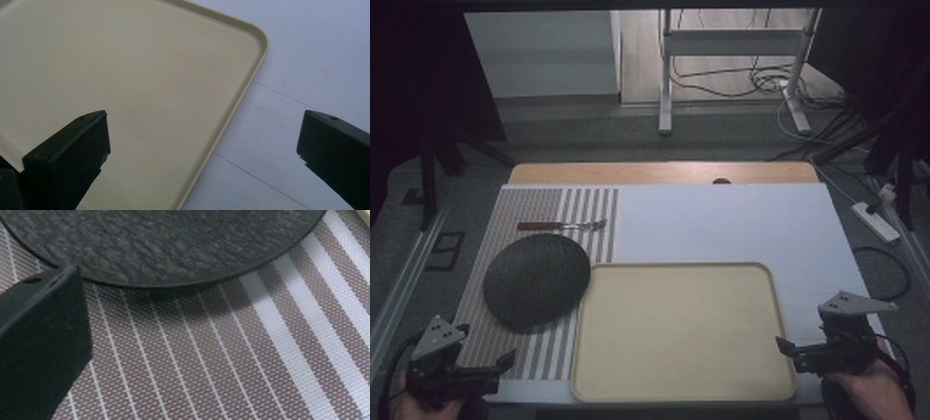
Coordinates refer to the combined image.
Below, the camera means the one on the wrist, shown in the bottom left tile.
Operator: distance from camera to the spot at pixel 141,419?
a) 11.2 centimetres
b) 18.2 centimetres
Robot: b
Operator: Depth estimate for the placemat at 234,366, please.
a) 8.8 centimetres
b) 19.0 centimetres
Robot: b
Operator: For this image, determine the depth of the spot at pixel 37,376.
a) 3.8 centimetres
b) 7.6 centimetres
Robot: b
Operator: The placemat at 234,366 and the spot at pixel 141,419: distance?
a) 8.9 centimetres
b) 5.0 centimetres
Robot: b
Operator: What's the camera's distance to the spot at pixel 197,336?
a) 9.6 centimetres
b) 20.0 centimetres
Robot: b
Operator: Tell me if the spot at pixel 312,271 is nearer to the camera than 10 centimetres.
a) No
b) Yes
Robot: a
